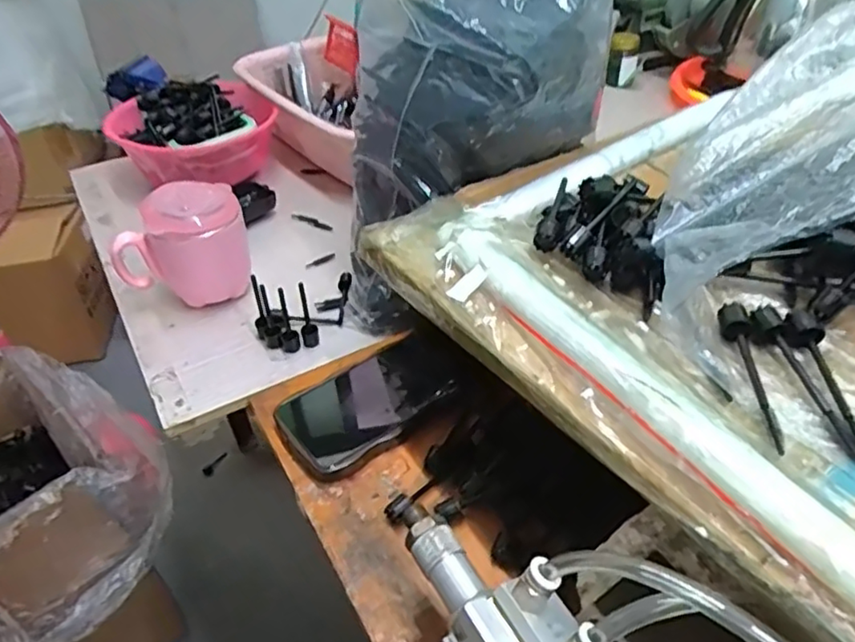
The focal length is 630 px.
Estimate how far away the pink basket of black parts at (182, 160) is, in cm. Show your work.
Opposite edges: (110, 140), (275, 106)
True size ≈ 19.2 cm
Apparent size = √((275 - 110)² + (140 - 106)²) = 168 px
Depth = focal length × true size / apparent size = 630 × 19.2 / 168 = 72.0 cm
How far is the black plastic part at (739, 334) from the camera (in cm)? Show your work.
Opposite edges: (736, 301), (779, 453)
True size ≈ 7.4 cm
Apparent size = √((779 - 736)² + (453 - 301)²) = 158 px
Depth = focal length × true size / apparent size = 630 × 7.4 / 158 = 29.5 cm
